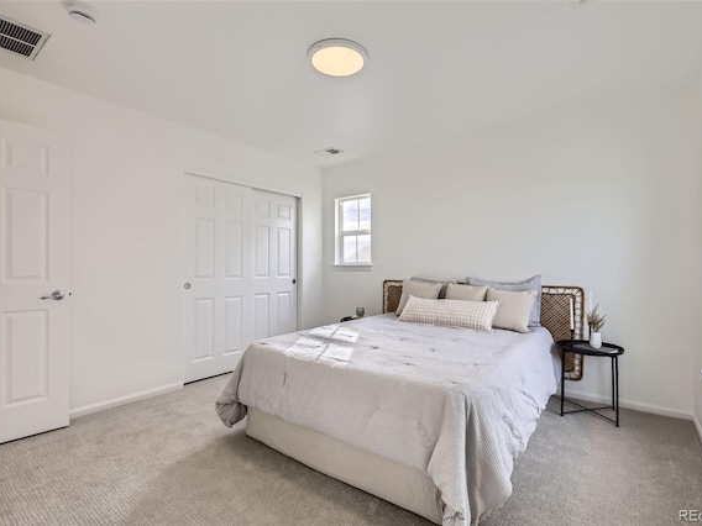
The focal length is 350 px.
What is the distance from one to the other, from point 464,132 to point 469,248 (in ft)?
3.95

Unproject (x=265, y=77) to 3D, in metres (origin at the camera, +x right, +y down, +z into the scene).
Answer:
(-0.62, -1.34, 2.58)

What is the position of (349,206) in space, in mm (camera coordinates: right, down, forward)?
(-17, -773, 4879)

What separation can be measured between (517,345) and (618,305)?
1220mm

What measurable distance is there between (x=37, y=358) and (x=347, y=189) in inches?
138

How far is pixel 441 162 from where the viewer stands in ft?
12.8

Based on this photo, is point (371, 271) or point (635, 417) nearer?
point (635, 417)

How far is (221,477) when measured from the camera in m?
1.98

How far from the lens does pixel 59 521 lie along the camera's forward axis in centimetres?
166

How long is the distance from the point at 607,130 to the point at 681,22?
1046 mm

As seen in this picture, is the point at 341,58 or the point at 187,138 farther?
the point at 187,138

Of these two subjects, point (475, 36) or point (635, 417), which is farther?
point (635, 417)

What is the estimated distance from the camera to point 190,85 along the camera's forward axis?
8.99ft

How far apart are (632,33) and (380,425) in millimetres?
2631

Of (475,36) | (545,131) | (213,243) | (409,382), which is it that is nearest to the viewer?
(409,382)

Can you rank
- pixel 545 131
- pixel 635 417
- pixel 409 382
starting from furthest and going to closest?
pixel 545 131 > pixel 635 417 > pixel 409 382

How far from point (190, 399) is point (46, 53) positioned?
2.75m

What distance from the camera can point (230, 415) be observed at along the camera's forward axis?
2438 mm

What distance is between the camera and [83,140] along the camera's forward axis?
2.92 meters

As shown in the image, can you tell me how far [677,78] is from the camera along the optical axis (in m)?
2.50

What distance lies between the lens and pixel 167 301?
3.42 m

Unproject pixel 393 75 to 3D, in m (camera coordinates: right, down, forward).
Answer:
(0.31, -1.33, 2.51)

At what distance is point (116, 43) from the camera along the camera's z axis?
2244mm
